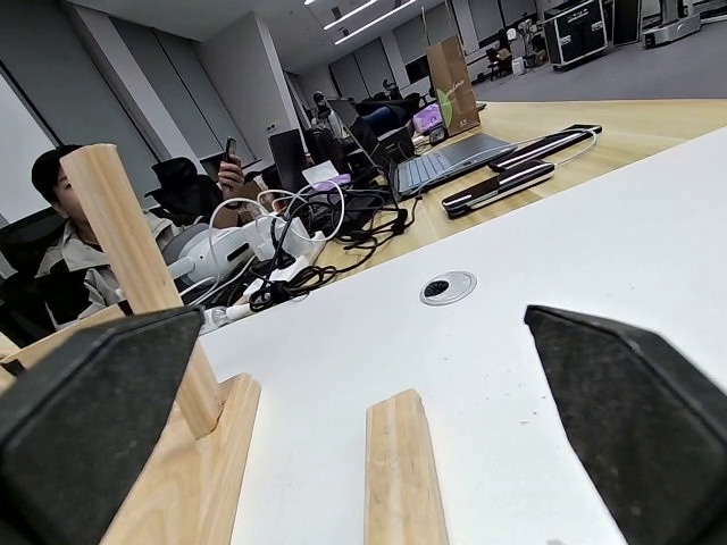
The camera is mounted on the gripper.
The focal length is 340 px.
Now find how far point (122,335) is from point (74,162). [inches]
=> 8.5 in
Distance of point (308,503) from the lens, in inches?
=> 8.4 in
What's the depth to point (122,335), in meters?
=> 0.065 m
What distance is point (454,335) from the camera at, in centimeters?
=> 28.6 cm
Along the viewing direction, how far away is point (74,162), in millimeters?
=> 211 mm
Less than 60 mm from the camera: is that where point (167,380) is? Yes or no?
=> no
